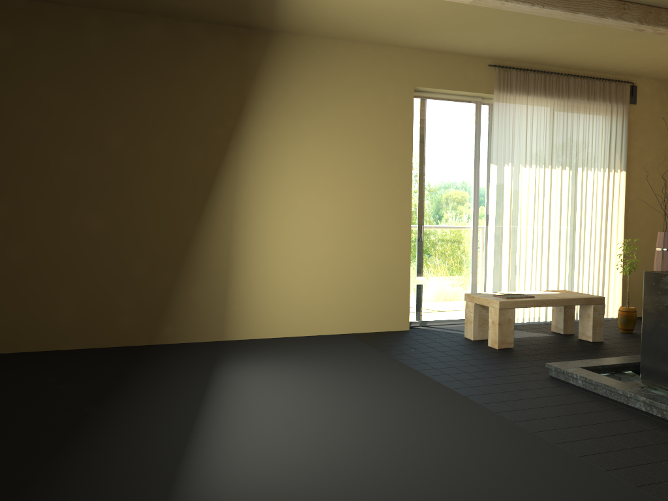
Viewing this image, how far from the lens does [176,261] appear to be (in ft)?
15.7

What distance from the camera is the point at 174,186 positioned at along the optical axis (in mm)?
4755

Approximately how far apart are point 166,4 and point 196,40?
16.7 inches

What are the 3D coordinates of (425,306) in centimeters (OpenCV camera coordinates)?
(91, 65, 578)

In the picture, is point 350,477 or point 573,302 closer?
point 350,477

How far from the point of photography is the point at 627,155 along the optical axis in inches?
251

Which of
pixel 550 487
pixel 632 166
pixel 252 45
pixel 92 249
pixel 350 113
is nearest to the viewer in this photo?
pixel 550 487

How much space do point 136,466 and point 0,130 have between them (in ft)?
10.1

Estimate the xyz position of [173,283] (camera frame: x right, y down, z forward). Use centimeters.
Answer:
(-132, 35, 478)

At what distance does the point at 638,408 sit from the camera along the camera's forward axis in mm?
3294

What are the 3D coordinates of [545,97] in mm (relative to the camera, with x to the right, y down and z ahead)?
(2162, -1477, 5927)

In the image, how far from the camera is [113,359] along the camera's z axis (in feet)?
14.0

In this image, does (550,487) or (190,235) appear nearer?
(550,487)

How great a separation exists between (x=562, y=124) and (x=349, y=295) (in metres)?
2.91

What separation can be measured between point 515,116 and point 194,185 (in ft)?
10.6

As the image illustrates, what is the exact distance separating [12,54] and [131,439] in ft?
10.4

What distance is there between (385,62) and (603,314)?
9.82ft

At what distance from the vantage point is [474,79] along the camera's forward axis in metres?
5.67

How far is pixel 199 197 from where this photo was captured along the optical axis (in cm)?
483

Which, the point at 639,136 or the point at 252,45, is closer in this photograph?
the point at 252,45

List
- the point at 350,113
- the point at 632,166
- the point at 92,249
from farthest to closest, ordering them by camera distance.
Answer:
the point at 632,166
the point at 350,113
the point at 92,249

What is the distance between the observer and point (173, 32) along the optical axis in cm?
470

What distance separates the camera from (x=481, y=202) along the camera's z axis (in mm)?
5987
